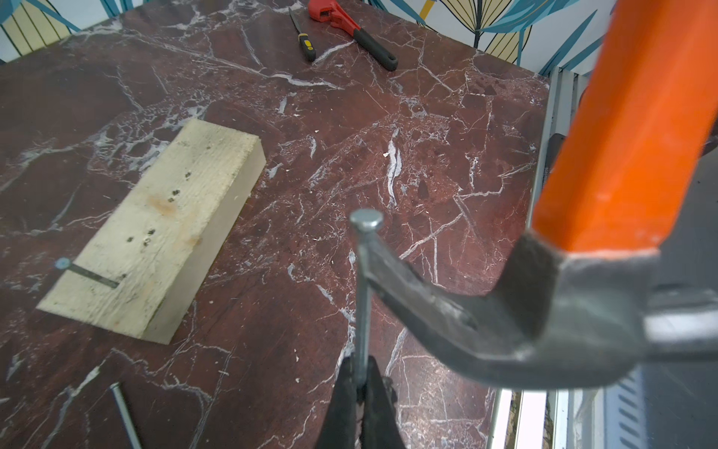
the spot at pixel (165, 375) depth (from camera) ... 0.20 m
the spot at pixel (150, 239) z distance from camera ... 0.21 m
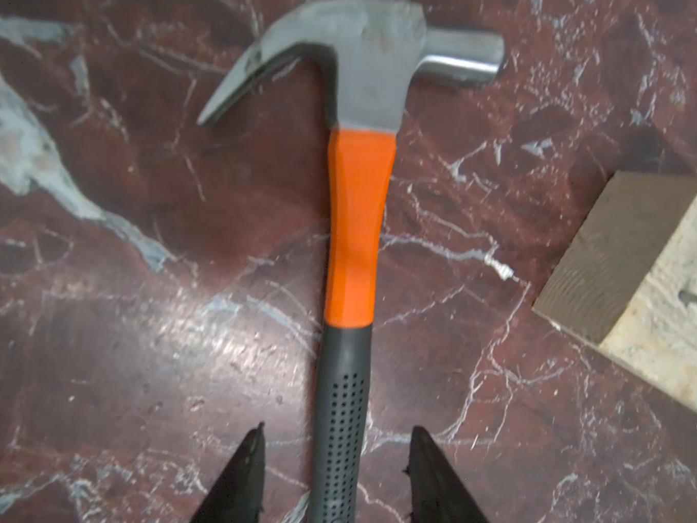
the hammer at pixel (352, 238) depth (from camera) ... 0.13 m
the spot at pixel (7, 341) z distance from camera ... 0.12 m
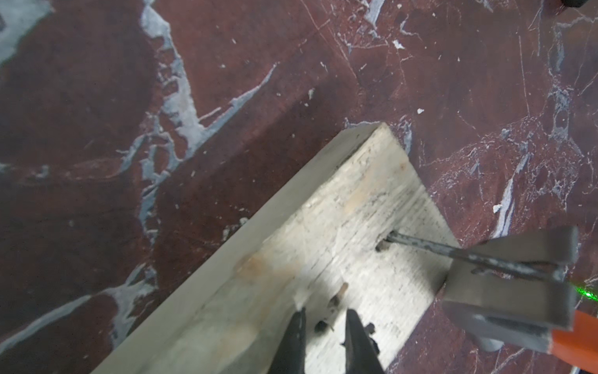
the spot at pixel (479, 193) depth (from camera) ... 0.18 m
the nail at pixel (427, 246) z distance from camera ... 0.11 m
